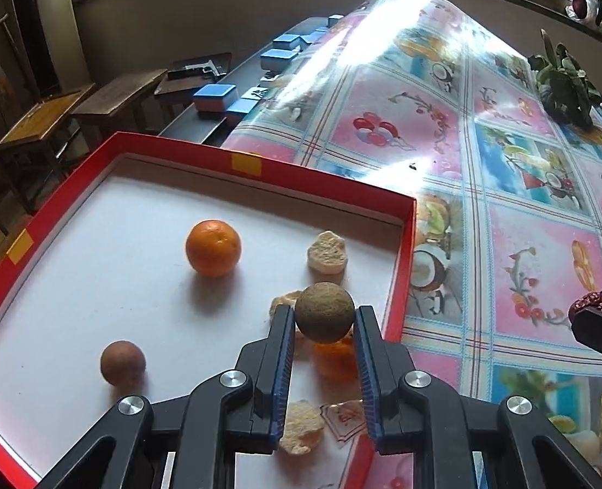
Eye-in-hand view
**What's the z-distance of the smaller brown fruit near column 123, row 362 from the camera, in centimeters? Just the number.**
14.6

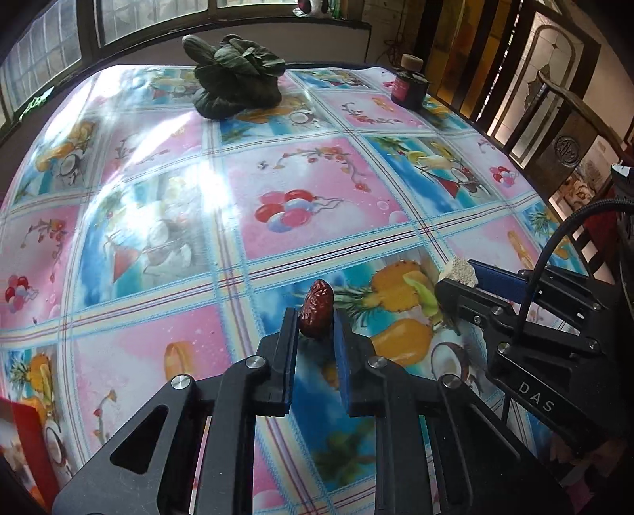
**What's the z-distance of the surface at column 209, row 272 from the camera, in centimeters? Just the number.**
14.4

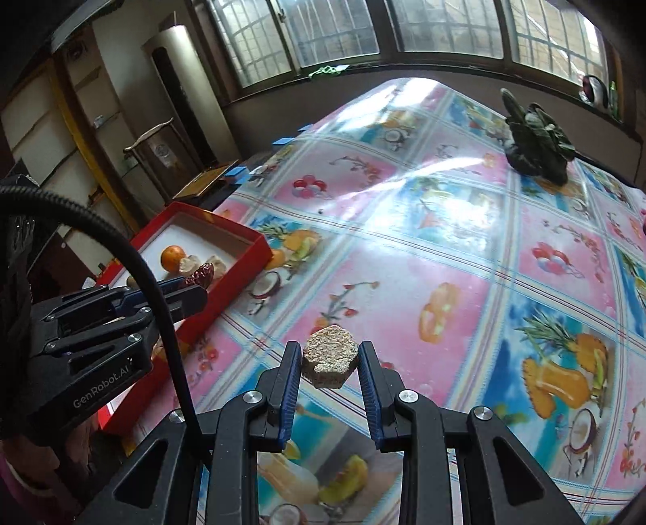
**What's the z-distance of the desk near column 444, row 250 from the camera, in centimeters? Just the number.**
20.3

